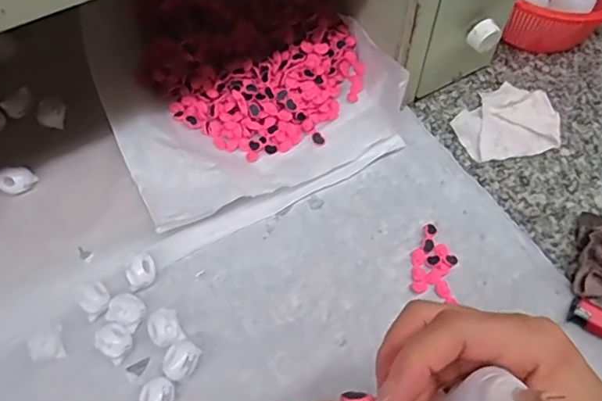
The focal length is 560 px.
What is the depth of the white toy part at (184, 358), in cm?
37.8
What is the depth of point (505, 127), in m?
0.48
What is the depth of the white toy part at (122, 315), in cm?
39.5
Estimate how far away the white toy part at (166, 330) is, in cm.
39.0
